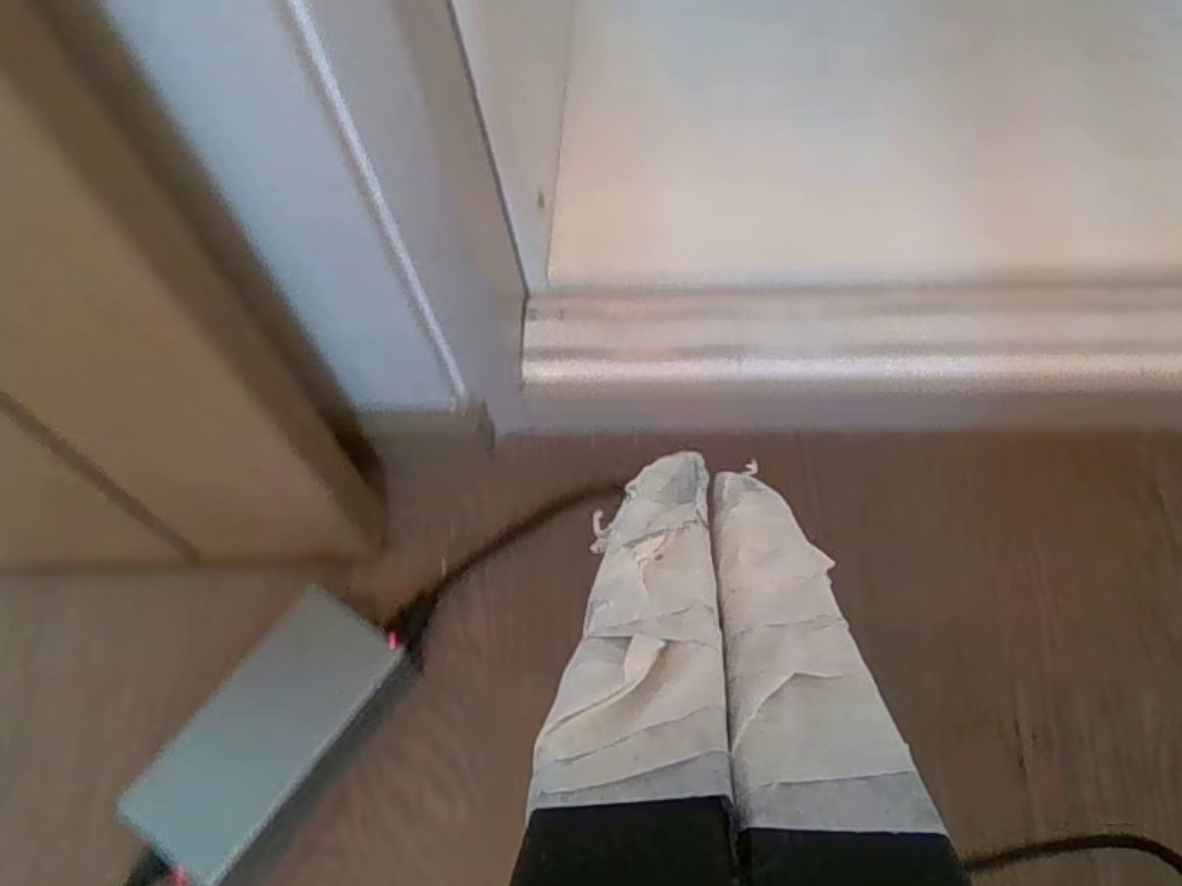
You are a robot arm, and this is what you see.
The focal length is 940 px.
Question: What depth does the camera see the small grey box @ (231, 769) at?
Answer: 67.1 cm.

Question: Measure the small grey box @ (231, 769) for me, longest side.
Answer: 21.0 cm.

